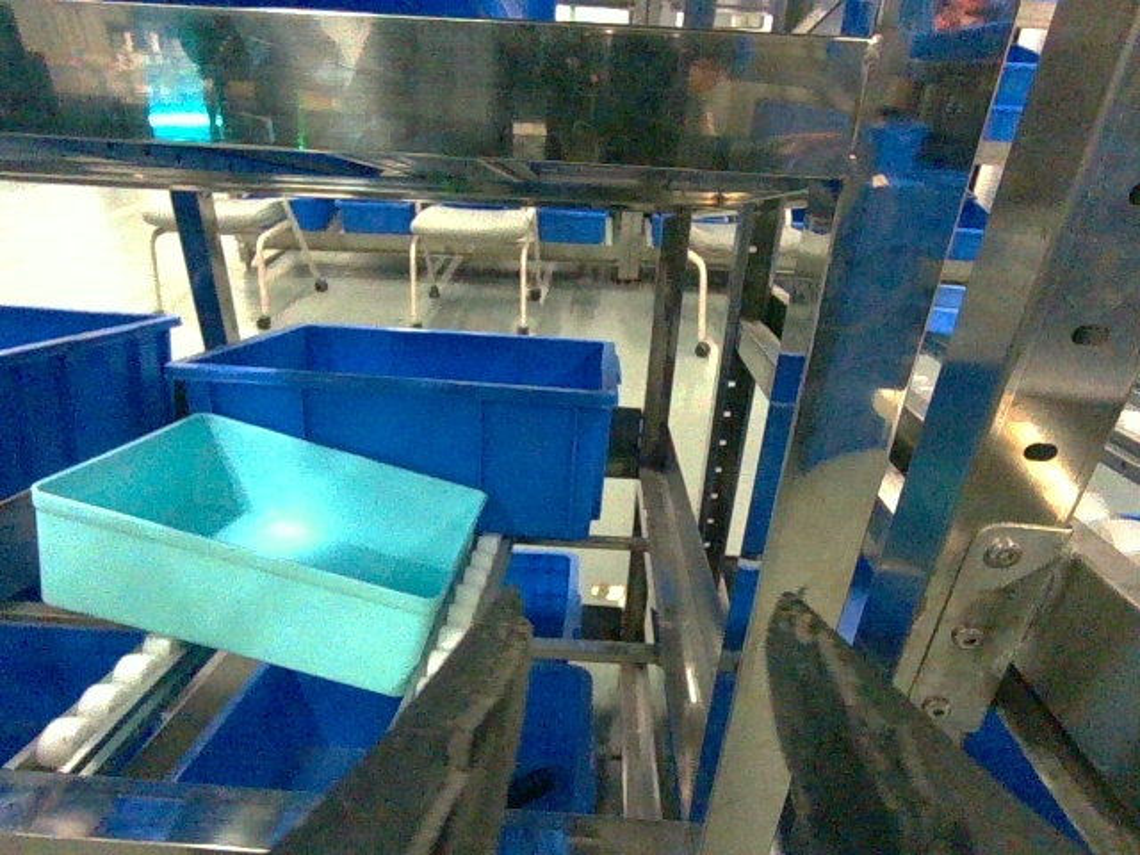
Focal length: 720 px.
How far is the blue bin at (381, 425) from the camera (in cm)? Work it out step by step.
Real size ≈ 41.2 cm
Edges: (227, 415), (607, 442)
Size in pixels = √((607 - 227)² + (442 - 415)²) = 381 px
Depth = focal length × real size / size in pixels = 720 × 41.2 / 381 = 77.9 cm
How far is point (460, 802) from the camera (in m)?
0.066
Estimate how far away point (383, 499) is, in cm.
76.8
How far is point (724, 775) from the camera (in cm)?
34.3
